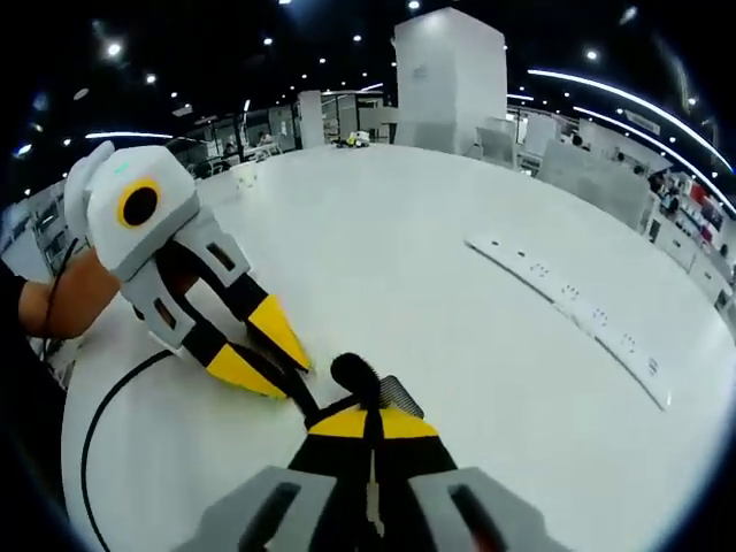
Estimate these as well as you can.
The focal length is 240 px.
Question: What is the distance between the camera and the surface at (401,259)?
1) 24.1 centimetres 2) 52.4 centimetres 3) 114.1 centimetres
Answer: 1

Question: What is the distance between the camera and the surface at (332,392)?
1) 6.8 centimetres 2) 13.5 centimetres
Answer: 2

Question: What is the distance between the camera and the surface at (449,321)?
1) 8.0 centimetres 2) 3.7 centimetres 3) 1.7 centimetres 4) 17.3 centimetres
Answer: 4

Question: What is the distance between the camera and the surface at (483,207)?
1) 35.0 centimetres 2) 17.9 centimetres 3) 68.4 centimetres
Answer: 1

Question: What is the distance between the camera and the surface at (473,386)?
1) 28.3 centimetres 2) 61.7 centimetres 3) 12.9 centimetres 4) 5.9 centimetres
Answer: 3

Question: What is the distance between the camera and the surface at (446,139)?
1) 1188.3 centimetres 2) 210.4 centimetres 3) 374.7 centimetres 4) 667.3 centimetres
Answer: 2

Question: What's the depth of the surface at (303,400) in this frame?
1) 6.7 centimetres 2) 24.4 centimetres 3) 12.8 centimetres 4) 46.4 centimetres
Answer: 3

